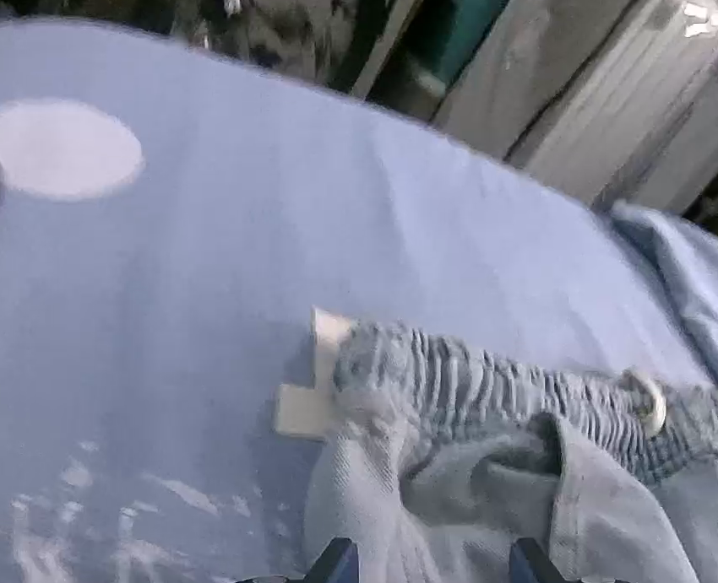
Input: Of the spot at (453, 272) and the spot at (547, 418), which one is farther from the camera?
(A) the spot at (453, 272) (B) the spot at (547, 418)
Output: (A)
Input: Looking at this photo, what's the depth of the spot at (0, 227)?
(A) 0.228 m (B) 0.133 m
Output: (A)
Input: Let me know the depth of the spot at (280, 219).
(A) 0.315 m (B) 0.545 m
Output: (A)
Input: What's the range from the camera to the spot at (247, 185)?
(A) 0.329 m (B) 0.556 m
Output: (A)
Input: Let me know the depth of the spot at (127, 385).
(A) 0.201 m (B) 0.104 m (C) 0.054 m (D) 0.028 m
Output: (A)
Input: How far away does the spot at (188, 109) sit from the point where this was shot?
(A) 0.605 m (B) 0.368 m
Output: (B)
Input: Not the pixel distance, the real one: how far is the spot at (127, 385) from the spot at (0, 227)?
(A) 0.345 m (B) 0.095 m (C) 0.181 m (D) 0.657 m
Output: (B)
